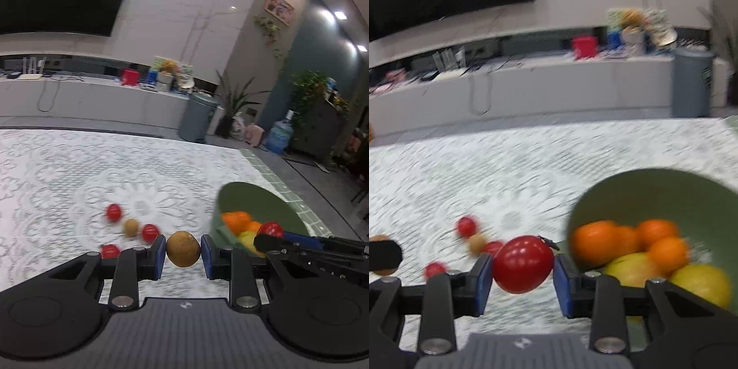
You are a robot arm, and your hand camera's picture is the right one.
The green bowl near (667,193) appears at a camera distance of 321 mm.
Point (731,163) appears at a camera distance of 457 mm.
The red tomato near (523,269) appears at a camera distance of 130 mm.
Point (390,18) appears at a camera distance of 1566 mm.
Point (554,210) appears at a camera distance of 404 mm.
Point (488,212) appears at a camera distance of 413 mm.
